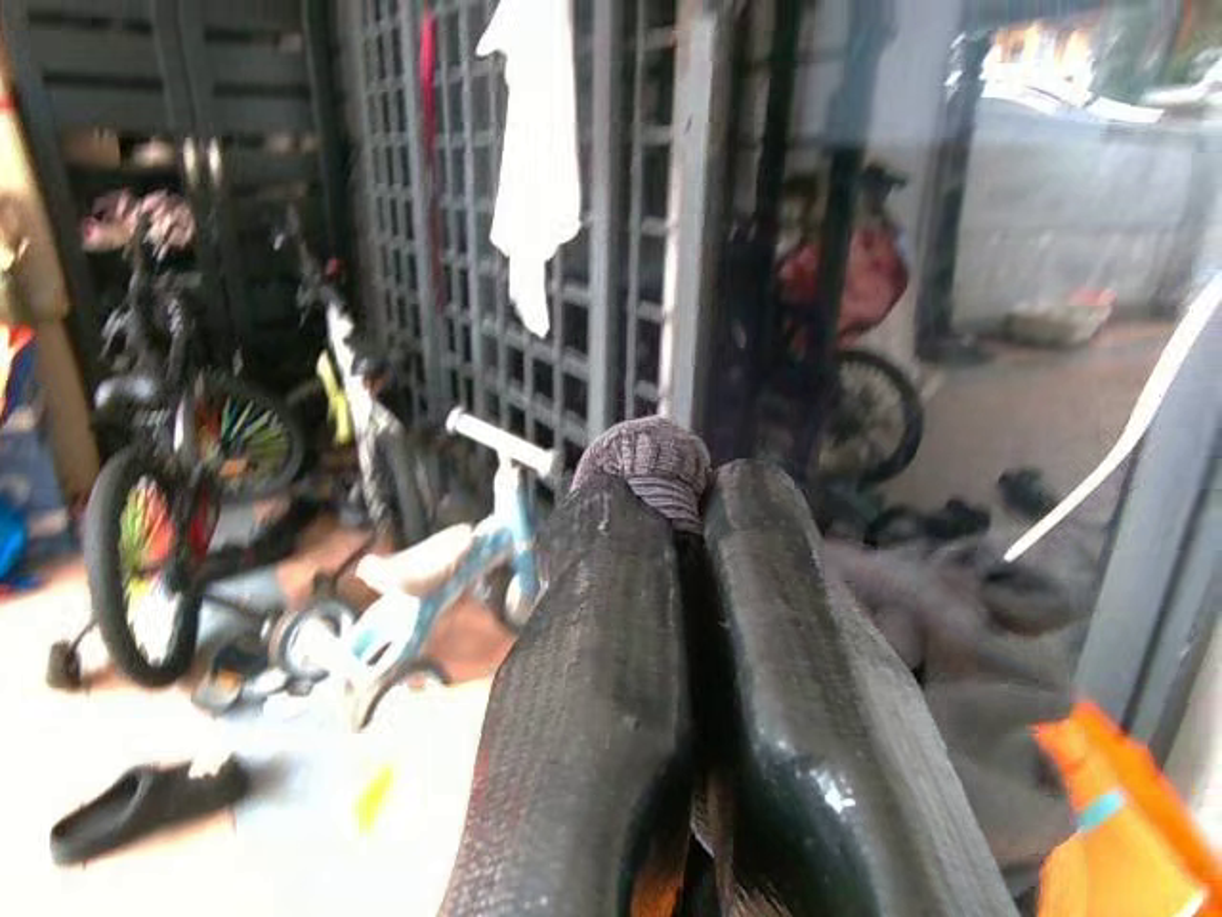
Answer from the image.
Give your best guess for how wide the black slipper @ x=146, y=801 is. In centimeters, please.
About 9.3 cm.
